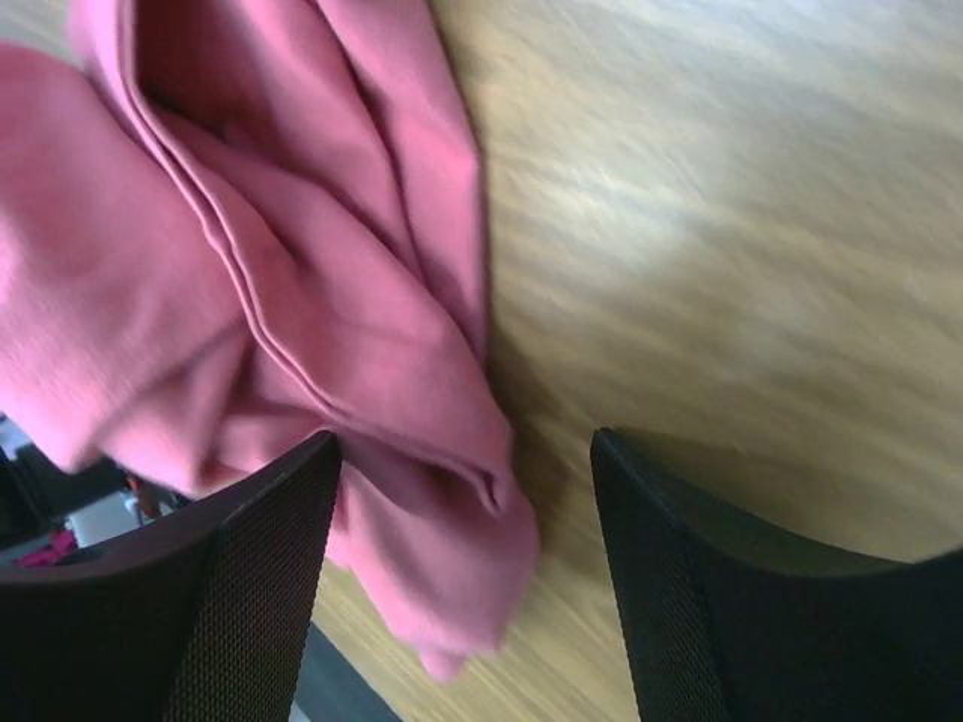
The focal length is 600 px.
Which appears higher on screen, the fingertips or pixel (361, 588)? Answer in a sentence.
The fingertips are higher in the image.

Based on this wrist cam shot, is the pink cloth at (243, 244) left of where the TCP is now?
Yes

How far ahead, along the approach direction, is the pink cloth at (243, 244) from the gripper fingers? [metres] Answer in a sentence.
The along-axis distance from the fingertips to the pink cloth at (243, 244) works out to 0.029 m.

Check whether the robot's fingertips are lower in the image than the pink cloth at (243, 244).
Yes.

